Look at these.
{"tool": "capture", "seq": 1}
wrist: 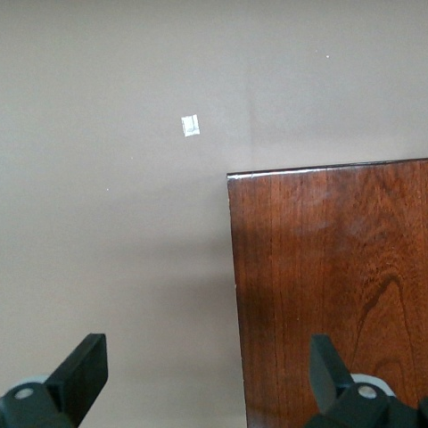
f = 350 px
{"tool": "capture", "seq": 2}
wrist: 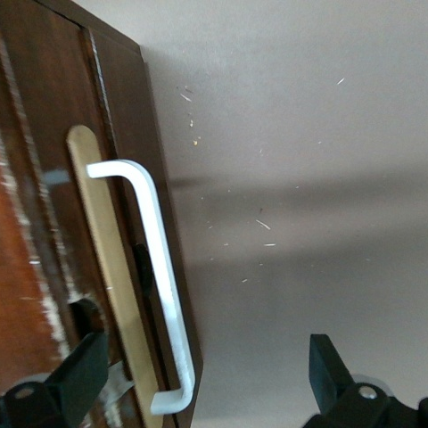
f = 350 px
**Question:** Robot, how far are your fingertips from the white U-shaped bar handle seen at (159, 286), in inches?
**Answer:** 2.1 inches.

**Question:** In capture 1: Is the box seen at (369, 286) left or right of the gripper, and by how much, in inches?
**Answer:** Right 6.0 inches.

